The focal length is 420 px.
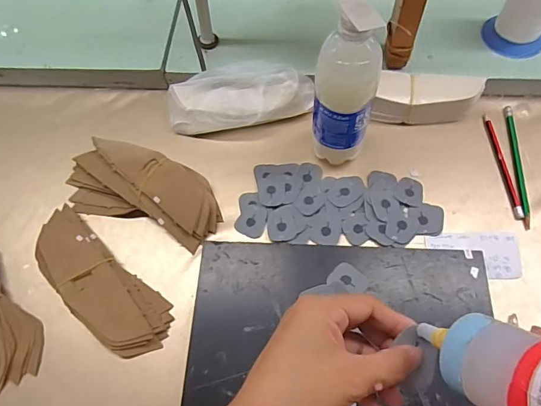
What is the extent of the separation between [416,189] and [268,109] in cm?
20.7

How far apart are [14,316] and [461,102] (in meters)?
0.568

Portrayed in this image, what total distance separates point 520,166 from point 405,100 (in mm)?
159

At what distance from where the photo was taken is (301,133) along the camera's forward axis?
21.43 inches

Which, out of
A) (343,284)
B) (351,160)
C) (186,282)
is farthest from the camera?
(351,160)

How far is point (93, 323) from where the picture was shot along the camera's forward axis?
1.419 ft

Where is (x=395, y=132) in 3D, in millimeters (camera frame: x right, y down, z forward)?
(161, -91, 539)

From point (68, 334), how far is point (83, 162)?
204 mm

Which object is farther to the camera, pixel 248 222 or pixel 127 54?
pixel 127 54

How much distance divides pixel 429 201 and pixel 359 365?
1.006 ft

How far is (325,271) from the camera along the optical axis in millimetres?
447

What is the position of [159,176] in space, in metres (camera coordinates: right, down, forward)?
(-0.129, -0.031, 0.489)

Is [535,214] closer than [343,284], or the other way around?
[343,284]

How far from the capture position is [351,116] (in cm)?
43.5

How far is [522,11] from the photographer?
520mm

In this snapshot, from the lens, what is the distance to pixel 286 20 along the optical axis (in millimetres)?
607

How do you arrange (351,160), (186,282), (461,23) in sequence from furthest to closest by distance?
(461,23) → (351,160) → (186,282)

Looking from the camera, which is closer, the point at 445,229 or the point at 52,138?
the point at 445,229

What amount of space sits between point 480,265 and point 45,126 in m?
0.565

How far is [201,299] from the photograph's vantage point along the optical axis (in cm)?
43.6

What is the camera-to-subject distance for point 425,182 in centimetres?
50.7

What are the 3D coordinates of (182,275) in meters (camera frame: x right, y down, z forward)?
(-0.099, 0.082, 0.471)

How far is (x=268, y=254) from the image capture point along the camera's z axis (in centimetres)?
45.5
